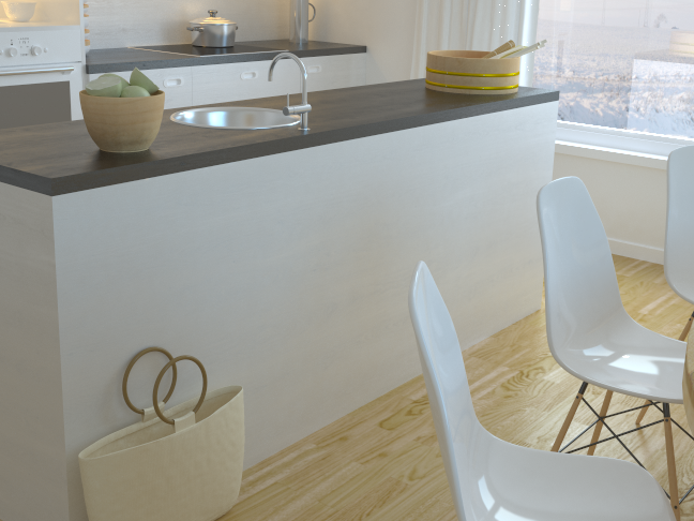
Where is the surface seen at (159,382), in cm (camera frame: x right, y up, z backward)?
(-44, -28, -225)

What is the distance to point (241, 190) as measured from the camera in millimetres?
2511

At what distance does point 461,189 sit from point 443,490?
1151 mm

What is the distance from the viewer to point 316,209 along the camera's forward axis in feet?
9.09

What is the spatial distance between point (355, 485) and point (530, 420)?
0.71 metres

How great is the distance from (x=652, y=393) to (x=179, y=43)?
3.83 metres

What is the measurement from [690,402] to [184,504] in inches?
50.7

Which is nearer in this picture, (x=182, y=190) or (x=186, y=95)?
(x=182, y=190)

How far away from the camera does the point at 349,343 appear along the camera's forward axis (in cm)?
305

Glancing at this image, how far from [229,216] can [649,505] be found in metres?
1.27

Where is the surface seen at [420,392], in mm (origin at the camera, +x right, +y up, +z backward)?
(254, -455, -3287)

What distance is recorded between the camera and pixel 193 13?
5.34m

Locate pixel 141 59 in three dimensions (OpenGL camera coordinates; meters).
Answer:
(-0.97, 0.95, -4.48)

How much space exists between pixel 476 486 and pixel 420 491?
35.5 inches

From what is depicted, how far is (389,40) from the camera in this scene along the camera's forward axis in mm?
5563

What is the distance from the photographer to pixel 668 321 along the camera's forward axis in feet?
13.2

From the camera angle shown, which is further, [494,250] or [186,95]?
[186,95]

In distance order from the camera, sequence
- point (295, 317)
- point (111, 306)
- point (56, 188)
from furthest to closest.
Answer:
point (295, 317) > point (111, 306) > point (56, 188)

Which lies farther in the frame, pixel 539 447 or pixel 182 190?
pixel 539 447

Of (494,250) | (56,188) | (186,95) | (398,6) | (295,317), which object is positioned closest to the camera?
(56,188)

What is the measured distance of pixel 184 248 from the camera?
240 cm

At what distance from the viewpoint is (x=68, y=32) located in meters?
4.09

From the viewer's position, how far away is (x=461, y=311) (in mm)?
3574
